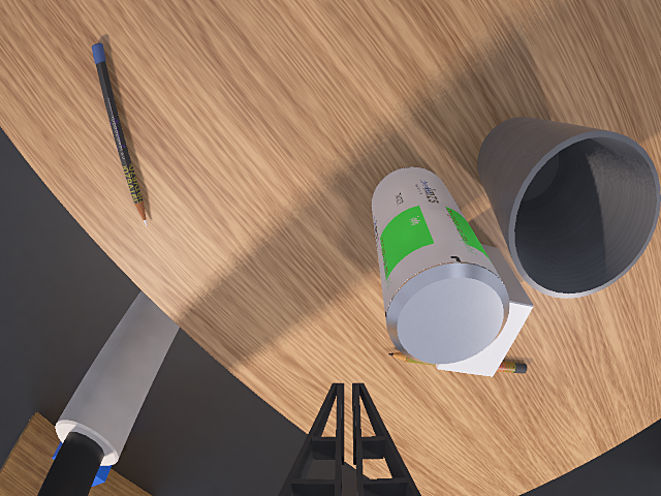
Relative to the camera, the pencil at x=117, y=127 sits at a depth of 256 mm.
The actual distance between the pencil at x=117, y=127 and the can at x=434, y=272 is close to 231 mm.
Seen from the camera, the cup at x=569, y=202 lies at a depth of 244 mm.
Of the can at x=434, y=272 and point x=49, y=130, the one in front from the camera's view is the can at x=434, y=272.
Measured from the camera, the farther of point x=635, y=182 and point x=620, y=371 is point x=620, y=371.
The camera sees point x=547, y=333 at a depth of 334 mm.
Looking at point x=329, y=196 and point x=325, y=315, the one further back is point x=325, y=315.
